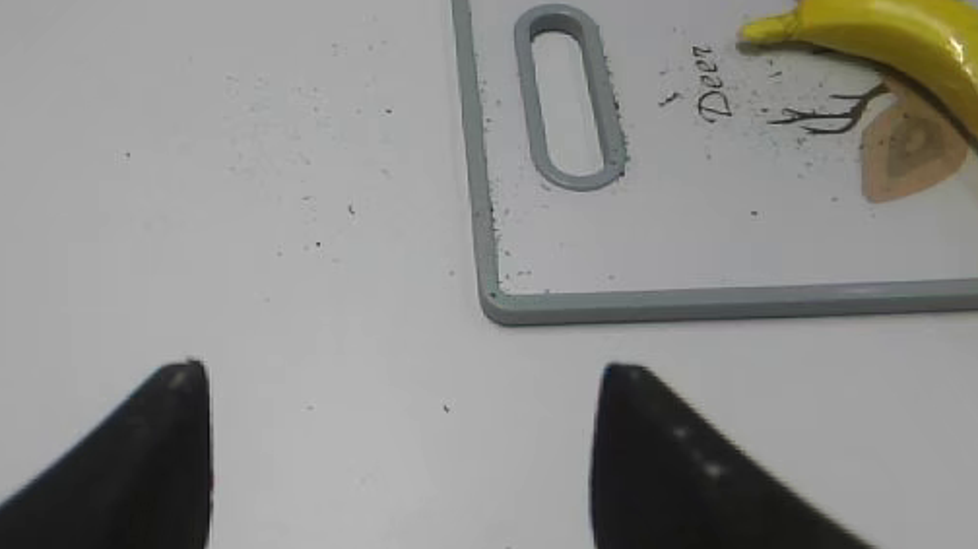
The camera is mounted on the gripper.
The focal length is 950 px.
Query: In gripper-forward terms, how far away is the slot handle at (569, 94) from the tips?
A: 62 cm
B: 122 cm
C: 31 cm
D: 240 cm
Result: C
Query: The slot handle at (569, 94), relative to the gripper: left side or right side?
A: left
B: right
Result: B
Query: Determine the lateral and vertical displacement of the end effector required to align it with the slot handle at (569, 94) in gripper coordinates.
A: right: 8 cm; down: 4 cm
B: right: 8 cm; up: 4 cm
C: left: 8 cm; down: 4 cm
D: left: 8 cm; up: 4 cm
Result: A
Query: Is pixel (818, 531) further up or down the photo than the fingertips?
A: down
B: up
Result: A
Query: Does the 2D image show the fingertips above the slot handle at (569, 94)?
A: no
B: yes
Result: A
